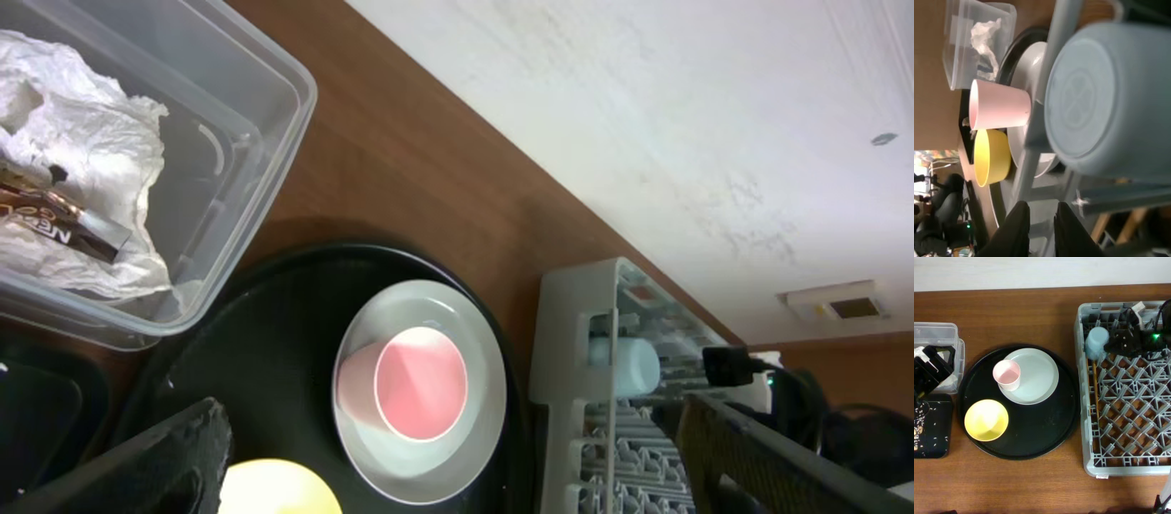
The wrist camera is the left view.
**Report the napkin @ 85,129's offset above or below the gripper's aim line in the gripper's own frame. (Unit: mm)**
Aligning the fingers with the napkin @ 85,129, as seen in the wrist camera, takes a vertical move of 23 millimeters up.

**Is the gap between the fingertips and the wrapper @ 52,228 smaller than 470 millimeters? Reply YES or NO.**
YES.

**Depth to the napkin @ 85,129, please. (Unit: mm)**
The camera's distance to the napkin @ 85,129 comes out to 260 millimeters.

**Where does the napkin @ 85,129 sit, left or right, with respect to the gripper?**
To bring the tool in line with the napkin @ 85,129, nudge it left.

